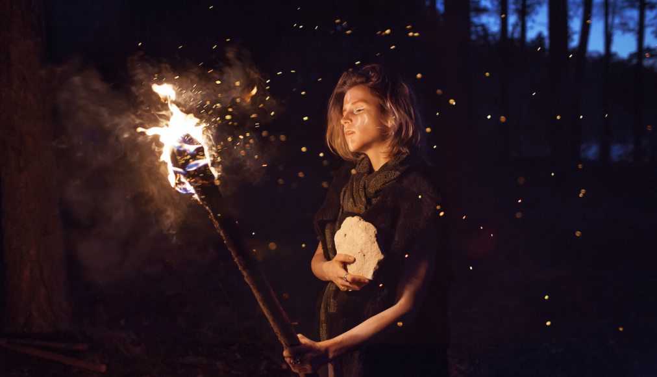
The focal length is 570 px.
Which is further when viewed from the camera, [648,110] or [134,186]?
[648,110]

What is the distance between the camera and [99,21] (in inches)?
277

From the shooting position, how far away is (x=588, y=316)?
7215 millimetres

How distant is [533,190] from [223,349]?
60.5ft

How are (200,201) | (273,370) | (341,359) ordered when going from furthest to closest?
(273,370), (341,359), (200,201)

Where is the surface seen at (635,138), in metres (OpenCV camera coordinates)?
(12.84, -2.07, 23.83)

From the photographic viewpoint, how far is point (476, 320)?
22.6 ft

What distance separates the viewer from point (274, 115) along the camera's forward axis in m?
6.66

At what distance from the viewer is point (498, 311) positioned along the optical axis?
7254 mm

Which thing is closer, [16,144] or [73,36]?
[16,144]

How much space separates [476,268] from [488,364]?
11.0ft

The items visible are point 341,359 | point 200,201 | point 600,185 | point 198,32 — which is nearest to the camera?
point 200,201

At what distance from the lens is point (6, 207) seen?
18.7 ft

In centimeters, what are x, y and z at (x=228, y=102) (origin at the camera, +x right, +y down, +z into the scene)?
(-93, -80, 529)

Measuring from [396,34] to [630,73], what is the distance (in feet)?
75.5

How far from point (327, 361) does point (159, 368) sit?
3432 mm

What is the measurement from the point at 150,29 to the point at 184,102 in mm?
3090

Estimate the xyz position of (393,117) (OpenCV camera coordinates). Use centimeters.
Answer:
(30, -33, 262)

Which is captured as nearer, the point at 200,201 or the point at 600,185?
the point at 200,201

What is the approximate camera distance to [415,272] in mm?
2486

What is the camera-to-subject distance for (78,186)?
7.80m

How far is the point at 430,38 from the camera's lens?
6.20 metres

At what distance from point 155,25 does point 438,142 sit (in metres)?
3.64
